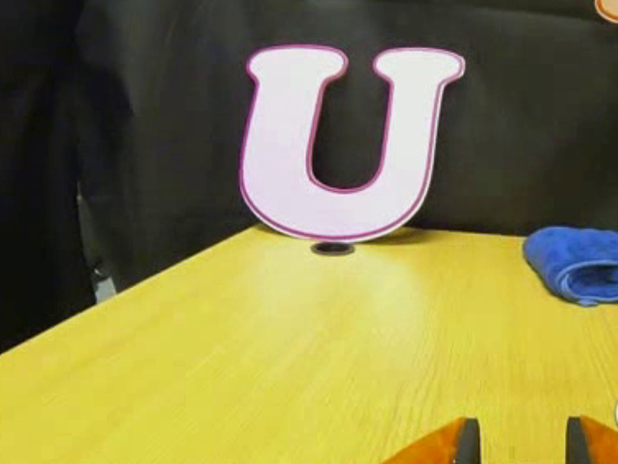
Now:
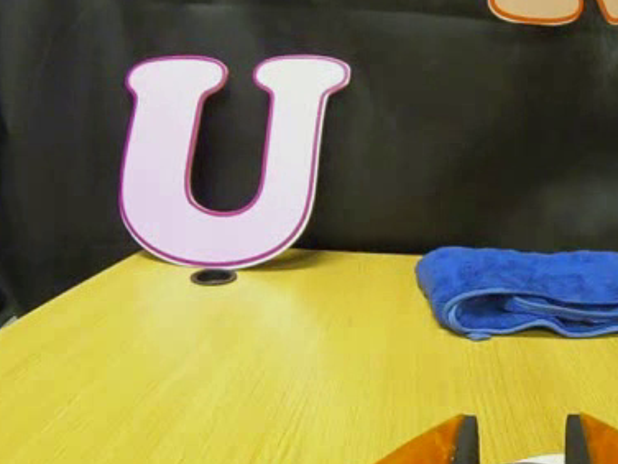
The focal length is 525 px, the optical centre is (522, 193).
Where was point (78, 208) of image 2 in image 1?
[199, 183]
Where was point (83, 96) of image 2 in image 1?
[205, 79]
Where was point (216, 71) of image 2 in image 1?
[336, 60]
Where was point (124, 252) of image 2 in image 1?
[241, 225]
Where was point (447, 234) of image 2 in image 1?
[554, 214]
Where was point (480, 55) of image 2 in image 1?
[586, 52]
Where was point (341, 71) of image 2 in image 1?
[456, 64]
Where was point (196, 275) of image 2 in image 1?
[315, 247]
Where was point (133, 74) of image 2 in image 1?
[254, 61]
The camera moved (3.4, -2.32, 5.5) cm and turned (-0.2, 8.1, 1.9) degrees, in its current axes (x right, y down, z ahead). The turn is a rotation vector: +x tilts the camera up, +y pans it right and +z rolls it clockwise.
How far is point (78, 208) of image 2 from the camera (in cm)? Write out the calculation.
In image 1: (199, 183)
Lens distortion: too large to triangulate
Depth by eye: about 50.4 cm
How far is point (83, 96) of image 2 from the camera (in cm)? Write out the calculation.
In image 1: (205, 79)
Lens distortion: too large to triangulate
Depth by eye: about 48.6 cm
